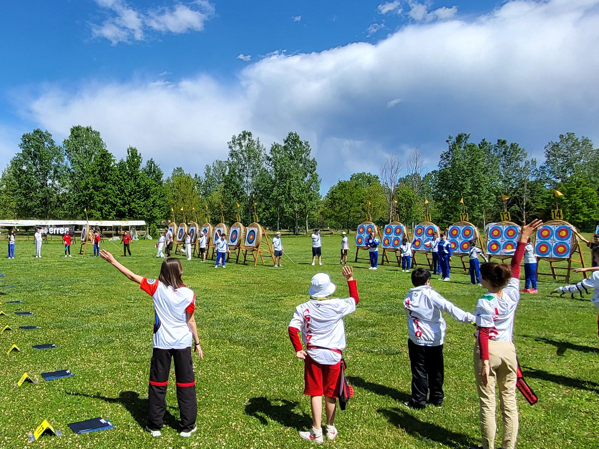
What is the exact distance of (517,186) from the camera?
8257 cm

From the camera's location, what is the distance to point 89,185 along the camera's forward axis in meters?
66.2

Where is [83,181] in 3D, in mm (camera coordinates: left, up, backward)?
(34244, 6884, -70246)

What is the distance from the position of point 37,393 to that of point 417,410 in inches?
203

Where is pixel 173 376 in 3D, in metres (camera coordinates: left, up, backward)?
(2.17, -2.57, -7.85)

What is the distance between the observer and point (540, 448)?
19.3ft

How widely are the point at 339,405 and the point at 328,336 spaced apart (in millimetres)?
945

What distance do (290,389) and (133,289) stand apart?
1101 centimetres

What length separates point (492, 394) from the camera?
528cm

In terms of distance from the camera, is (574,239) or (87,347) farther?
(574,239)

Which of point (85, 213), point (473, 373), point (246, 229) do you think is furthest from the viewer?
point (85, 213)

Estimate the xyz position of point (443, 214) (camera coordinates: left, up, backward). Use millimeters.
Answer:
(-17908, 1278, -69830)

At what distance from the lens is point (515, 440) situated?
5.39 metres

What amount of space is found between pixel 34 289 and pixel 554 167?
3558 inches

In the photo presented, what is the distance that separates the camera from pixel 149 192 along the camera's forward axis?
70.9m

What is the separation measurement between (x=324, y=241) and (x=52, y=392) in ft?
185

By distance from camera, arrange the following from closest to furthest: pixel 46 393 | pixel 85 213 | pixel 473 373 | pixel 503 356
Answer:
pixel 503 356
pixel 46 393
pixel 473 373
pixel 85 213

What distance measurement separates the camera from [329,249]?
44127 millimetres

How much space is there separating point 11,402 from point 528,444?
6.23 meters

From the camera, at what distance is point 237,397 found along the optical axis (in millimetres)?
6612

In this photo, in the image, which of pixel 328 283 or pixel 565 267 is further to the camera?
pixel 565 267

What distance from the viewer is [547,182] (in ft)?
290

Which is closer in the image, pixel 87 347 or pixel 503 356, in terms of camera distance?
pixel 503 356
